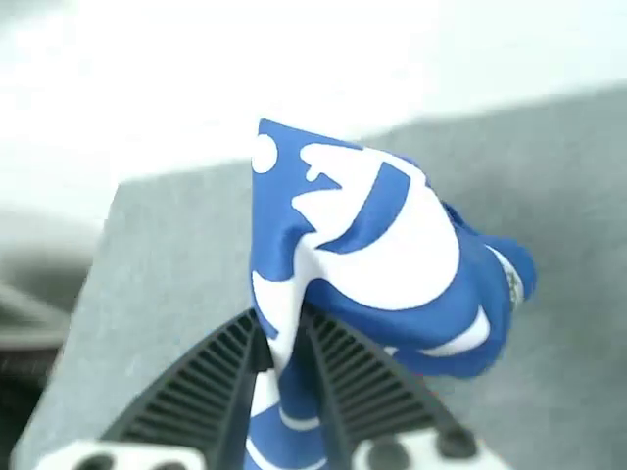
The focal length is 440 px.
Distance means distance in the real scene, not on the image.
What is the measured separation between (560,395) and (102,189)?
2.029 ft

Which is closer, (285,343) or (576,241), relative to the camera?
(285,343)

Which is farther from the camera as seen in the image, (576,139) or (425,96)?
(425,96)

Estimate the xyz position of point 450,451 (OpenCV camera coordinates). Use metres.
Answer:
(0.023, 0.035, 0.073)

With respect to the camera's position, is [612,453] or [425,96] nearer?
[612,453]

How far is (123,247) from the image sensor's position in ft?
1.682

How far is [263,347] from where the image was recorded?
0.118m

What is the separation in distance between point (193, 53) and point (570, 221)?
1.181 feet

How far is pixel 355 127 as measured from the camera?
1.543ft

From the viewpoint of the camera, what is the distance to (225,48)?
409 millimetres

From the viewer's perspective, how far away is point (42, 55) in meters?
0.439

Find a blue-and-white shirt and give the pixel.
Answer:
(377, 246)

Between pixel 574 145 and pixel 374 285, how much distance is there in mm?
330

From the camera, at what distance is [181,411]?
0.285 ft

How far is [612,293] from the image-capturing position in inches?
12.37

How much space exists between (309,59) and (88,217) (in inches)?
20.20

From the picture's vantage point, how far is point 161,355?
0.424 meters

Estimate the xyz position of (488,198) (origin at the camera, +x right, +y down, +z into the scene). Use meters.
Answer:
(0.152, -0.032, 0.380)
